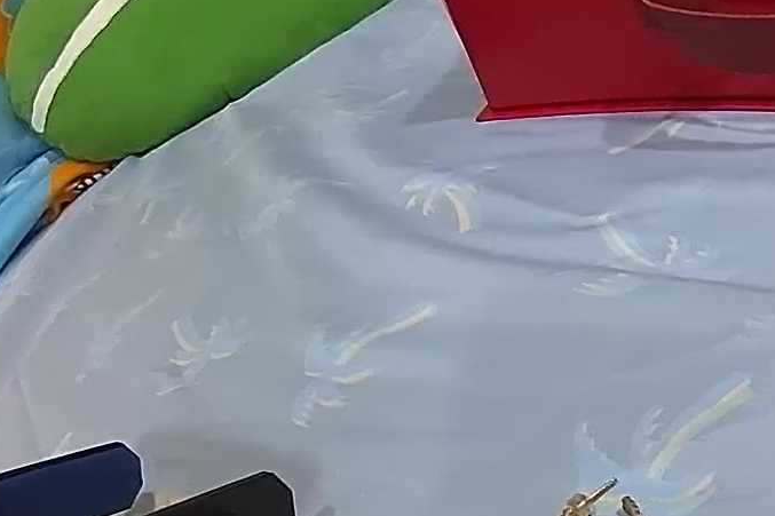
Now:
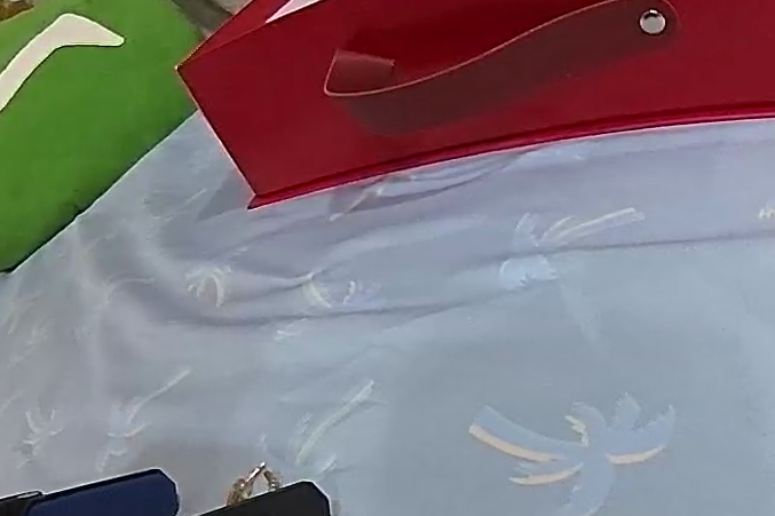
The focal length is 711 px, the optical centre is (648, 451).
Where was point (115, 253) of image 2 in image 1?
[289, 147]
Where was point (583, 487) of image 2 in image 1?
out of view
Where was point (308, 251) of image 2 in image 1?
[592, 186]
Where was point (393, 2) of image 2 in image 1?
out of view
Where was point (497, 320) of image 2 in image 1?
out of view
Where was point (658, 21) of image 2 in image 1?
out of view
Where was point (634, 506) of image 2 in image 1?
out of view
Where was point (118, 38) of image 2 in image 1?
out of view
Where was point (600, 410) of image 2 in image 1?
out of view
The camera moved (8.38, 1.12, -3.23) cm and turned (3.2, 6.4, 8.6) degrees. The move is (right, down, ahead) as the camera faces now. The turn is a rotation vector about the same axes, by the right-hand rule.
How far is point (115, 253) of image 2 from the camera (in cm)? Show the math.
Match in image 1: (289, 147)
Lens distortion: too large to triangulate
Estimated depth ~ 33.5 cm
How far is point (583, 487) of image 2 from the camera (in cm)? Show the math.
Match in image 1: out of view, so can't triangulate
Estimated depth ~ 16.0 cm
